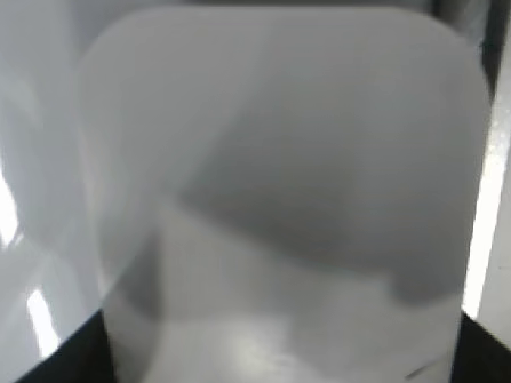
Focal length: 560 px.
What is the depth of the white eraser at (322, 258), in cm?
9.3
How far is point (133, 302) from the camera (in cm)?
9.8
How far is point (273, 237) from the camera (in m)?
0.092
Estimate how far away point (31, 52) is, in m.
0.119
